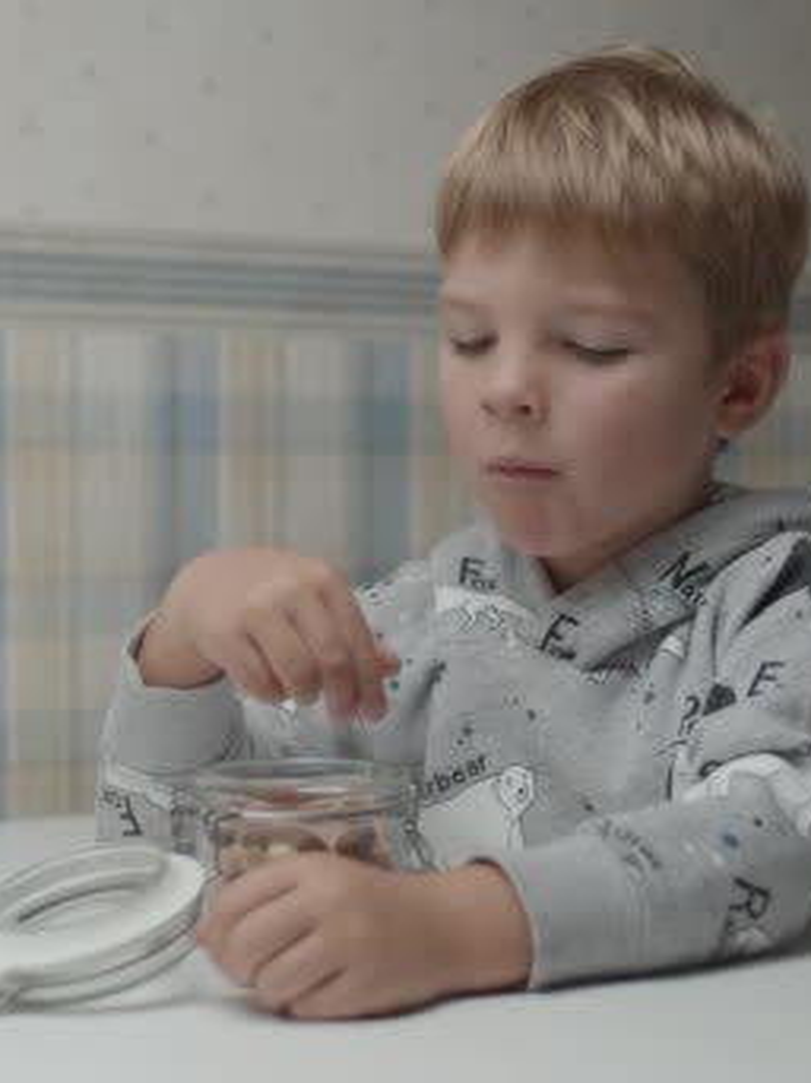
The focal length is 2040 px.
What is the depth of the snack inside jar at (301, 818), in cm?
77.3
